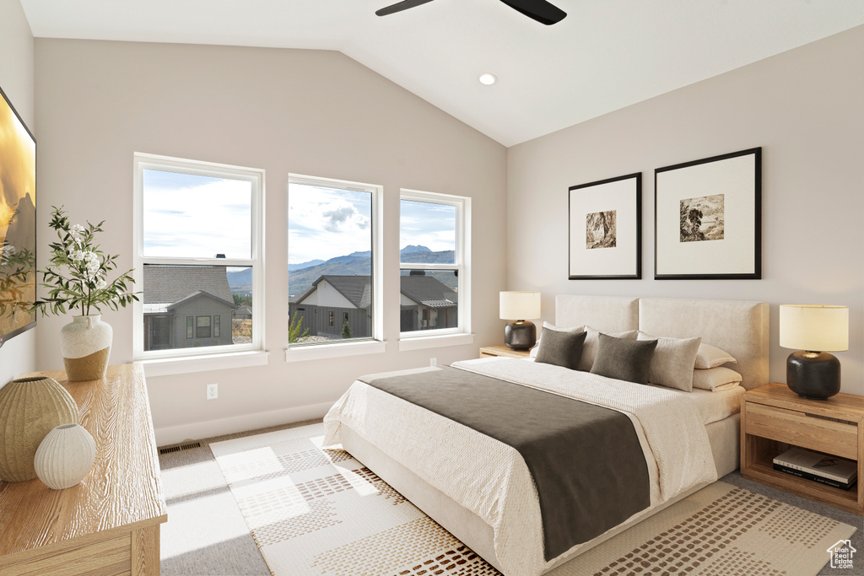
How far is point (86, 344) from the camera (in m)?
2.090
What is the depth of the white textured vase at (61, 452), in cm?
101.8
